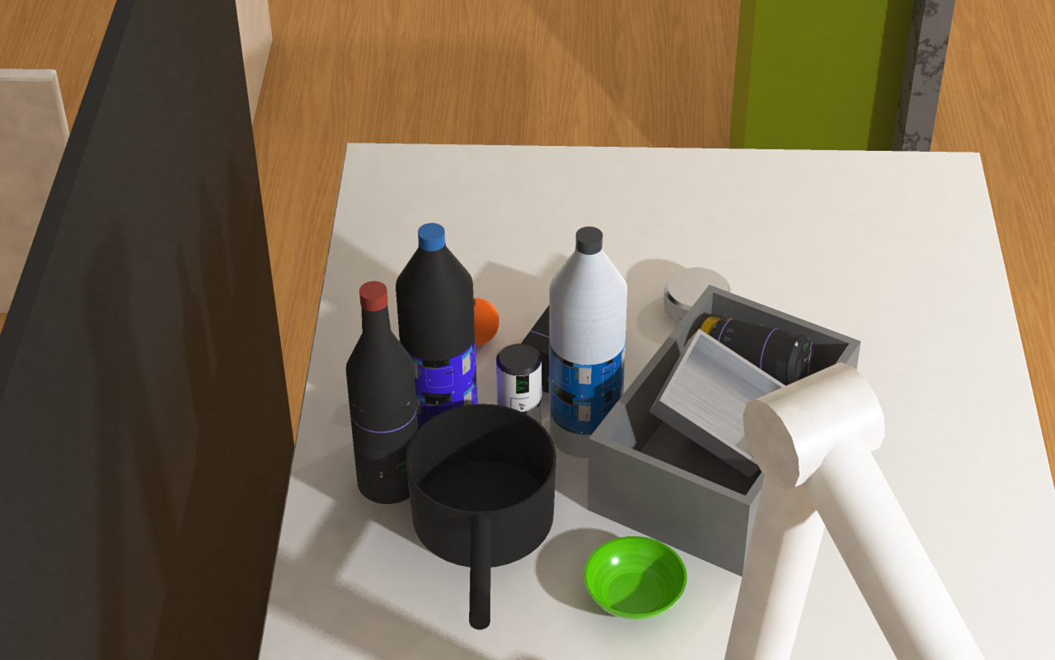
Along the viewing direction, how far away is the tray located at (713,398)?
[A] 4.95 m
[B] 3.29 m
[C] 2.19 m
C
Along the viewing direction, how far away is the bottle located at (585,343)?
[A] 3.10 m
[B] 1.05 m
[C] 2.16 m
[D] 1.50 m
C
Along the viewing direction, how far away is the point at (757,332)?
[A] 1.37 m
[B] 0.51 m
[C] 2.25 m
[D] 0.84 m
C
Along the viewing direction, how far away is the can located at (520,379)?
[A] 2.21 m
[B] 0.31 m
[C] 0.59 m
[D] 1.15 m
A
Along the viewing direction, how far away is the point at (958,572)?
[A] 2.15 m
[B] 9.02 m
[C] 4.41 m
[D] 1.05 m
A
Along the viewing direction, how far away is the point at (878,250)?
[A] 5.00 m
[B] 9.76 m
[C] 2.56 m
C
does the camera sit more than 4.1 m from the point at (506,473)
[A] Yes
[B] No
B
